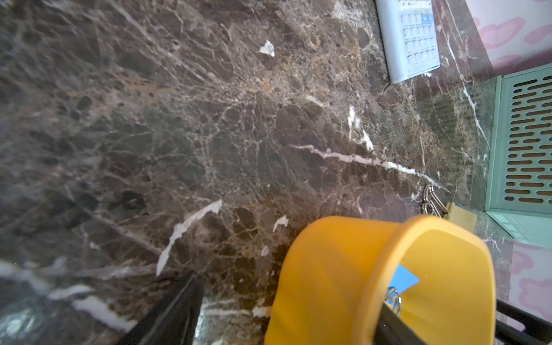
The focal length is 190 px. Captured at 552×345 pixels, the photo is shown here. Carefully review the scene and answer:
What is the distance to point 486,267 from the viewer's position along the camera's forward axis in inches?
4.63

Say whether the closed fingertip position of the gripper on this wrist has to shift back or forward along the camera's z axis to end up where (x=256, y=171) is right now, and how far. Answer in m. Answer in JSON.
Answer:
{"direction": "forward", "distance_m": 0.019}

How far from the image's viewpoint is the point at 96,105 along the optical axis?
3.11 inches

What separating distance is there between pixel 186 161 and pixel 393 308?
0.588 ft

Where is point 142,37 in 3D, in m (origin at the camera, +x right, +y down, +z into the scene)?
(-0.058, -0.056, 0.087)

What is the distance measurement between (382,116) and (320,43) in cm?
8.9

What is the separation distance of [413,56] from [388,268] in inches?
7.93

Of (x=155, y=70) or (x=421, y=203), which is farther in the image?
(x=421, y=203)

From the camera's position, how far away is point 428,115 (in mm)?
234

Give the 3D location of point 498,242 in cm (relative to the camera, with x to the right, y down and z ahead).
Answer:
(45.2, 13.4, 38.5)

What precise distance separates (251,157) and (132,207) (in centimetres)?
6.1

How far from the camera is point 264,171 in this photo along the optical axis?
116mm

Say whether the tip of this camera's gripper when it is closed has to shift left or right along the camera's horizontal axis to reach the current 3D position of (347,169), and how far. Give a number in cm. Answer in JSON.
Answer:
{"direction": "right", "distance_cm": 6.1}

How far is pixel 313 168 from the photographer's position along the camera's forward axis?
5.41 inches

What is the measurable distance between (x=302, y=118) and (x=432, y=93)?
220mm

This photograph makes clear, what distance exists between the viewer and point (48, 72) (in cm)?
7.2

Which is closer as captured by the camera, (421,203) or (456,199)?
(421,203)

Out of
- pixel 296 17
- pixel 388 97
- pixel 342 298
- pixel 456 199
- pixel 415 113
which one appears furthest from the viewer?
pixel 456 199

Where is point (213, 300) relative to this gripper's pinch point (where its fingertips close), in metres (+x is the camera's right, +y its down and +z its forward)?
(-0.030, 0.012, 0.005)

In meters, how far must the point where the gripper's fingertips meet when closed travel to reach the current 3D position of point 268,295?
0.030

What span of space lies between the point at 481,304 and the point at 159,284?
197 mm

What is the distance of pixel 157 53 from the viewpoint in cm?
9.0

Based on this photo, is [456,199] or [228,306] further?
[456,199]

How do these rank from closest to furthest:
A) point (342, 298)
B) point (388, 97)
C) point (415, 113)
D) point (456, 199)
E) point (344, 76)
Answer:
point (342, 298) < point (344, 76) < point (388, 97) < point (415, 113) < point (456, 199)

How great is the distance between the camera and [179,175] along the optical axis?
94mm

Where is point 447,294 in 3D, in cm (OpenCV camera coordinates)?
(12.5, 8.2, 13.7)

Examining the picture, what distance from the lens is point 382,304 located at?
71 mm
